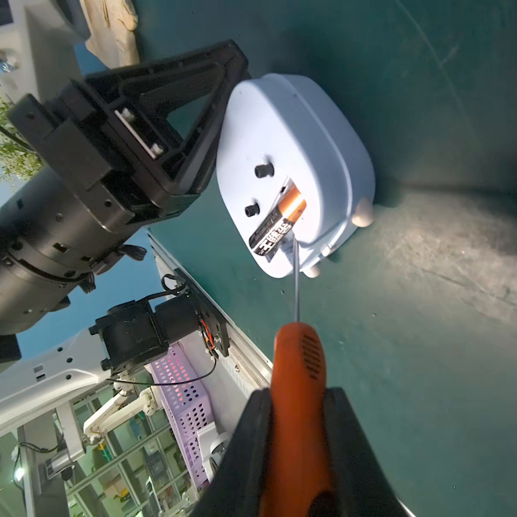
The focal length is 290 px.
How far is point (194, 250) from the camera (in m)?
0.409
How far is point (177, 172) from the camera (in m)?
0.145
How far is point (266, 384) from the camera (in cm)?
34.1
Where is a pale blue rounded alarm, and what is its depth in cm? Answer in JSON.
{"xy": [303, 134], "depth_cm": 12.9}
